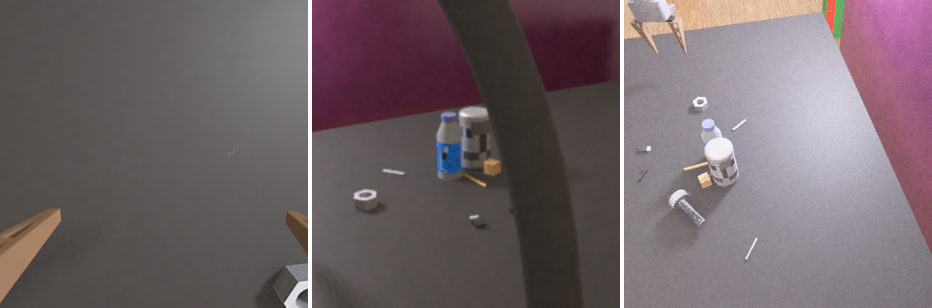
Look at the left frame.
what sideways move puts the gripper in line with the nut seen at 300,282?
103 mm right
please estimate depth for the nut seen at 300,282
206 mm
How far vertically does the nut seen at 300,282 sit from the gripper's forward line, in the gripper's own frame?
101 mm down
